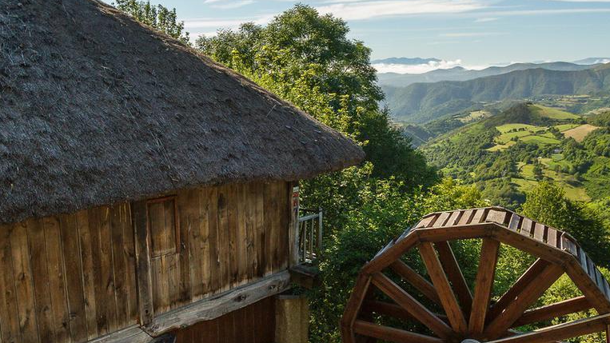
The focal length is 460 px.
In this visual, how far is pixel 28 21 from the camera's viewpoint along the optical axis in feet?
17.9

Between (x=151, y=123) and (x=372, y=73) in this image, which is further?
(x=372, y=73)

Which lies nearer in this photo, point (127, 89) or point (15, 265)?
point (15, 265)

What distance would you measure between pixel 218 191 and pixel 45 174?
2389 millimetres

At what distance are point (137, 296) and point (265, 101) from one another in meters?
3.22

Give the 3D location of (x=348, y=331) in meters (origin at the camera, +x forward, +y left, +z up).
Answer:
(6.70, -0.59, -2.22)

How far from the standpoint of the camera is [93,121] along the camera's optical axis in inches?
195

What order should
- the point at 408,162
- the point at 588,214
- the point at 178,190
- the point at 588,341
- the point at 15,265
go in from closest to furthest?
the point at 15,265 → the point at 178,190 → the point at 588,341 → the point at 408,162 → the point at 588,214

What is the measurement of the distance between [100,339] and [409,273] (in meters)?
4.14

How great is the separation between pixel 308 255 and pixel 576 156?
3084 inches

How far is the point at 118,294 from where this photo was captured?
552cm

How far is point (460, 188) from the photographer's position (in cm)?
3289

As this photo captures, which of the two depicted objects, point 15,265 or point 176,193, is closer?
point 15,265

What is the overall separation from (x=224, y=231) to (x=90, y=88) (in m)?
2.62

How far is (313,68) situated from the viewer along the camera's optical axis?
72.2 feet

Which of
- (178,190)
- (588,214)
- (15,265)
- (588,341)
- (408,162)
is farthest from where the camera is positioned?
(588,214)

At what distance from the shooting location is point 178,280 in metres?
6.08

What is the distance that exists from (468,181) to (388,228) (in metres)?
62.0

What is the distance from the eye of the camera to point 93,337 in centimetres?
538

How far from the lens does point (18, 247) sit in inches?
182

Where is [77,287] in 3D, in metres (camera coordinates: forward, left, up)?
(5.13, 2.58, -1.30)

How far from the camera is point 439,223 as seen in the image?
6.24 metres

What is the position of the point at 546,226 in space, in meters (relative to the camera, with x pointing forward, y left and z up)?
(6.36, -3.16, -0.70)
